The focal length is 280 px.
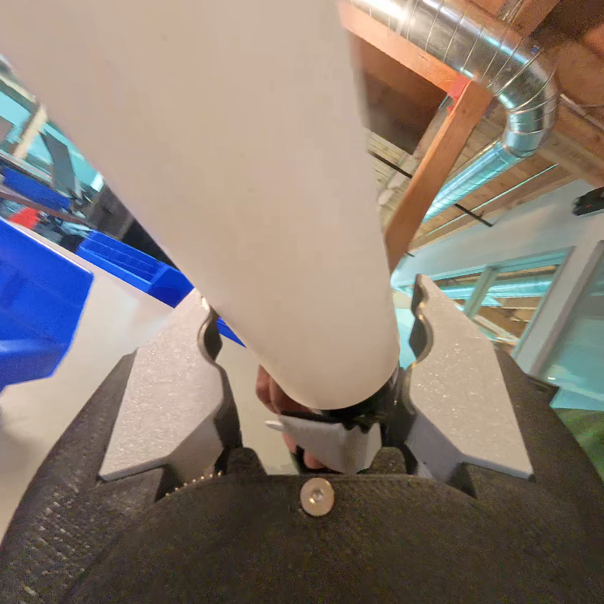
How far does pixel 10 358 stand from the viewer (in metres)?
0.176

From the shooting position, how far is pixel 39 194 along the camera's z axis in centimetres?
203.1

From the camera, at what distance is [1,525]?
0.459 ft

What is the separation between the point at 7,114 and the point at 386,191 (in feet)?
19.115

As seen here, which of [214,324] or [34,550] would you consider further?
[214,324]

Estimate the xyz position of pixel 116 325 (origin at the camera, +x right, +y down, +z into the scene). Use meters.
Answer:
(-0.264, 0.033, 0.423)

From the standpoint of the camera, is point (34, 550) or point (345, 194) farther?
point (345, 194)

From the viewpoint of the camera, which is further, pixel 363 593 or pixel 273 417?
pixel 273 417

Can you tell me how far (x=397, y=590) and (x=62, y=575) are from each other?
52mm

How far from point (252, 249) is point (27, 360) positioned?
19.8 centimetres

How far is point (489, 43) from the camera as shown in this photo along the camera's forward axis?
1.435m

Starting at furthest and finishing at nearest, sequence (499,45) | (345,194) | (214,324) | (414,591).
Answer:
(499,45) → (214,324) → (345,194) → (414,591)

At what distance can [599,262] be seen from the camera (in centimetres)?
183.8

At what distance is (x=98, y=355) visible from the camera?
32.4 centimetres

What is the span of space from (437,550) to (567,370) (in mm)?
2387

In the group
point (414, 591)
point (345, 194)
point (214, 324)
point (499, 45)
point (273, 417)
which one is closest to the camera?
point (414, 591)

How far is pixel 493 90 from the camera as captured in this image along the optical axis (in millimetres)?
1567

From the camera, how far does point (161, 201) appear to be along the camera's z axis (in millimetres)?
71

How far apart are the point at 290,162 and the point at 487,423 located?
7.6 cm

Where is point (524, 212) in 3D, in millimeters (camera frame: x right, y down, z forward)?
(2341, -941, 2853)

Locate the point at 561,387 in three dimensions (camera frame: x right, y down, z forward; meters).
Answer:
(1.634, 0.533, 1.681)

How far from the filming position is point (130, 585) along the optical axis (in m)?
0.042

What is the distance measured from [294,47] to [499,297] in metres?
4.208
